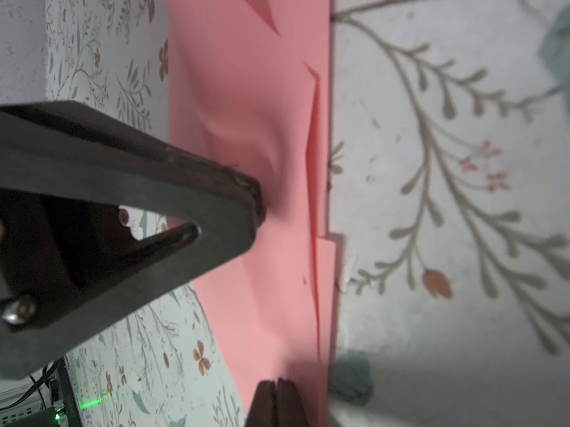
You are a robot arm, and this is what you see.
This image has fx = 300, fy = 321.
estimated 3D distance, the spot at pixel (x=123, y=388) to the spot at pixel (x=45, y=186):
21 cm.
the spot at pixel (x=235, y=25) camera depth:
10 cm.
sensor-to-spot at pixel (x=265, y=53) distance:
9 cm.
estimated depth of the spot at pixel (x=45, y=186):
7 cm.
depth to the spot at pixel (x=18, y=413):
34 cm.
